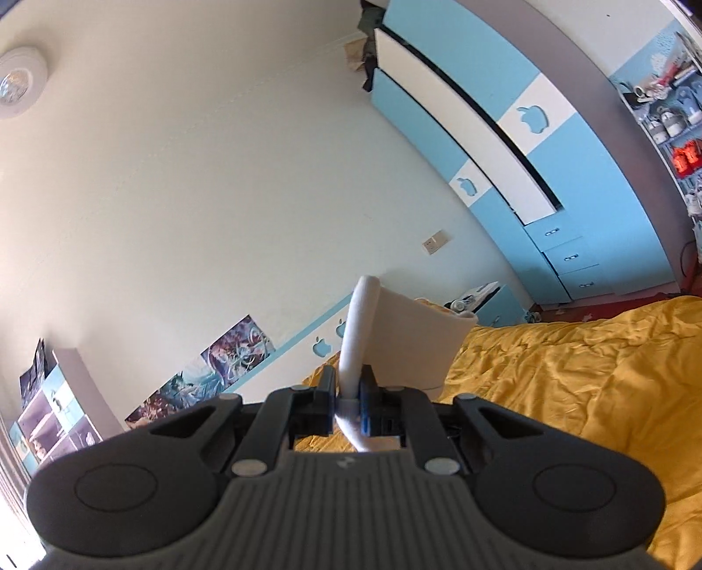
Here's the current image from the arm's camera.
> Tell me how much more distant point (356, 246) is than point (220, 421).
(1) 1.32 m
(2) 2.84 m
(3) 1.93 m
(4) 0.90 m
(3) 1.93 m
> Looking at this photo, what's the depth of point (390, 195)?
(1) 2.05 m
(2) 3.39 m
(1) 2.05 m
> Give me the range from the camera to point (511, 77).
(1) 2.01 m
(2) 1.03 m
(2) 1.03 m
> what depth is point (535, 312) at
(1) 0.97 m
(2) 2.06 m
(2) 2.06 m
> What is the distance between the camera and point (374, 39)?
(1) 1.51 m
(2) 3.31 m
(1) 1.51 m
> What distance is point (203, 211) from the camera at?
(1) 0.45 m
(2) 1.96 m
(3) 0.73 m
(4) 1.20 m
(2) 1.96 m
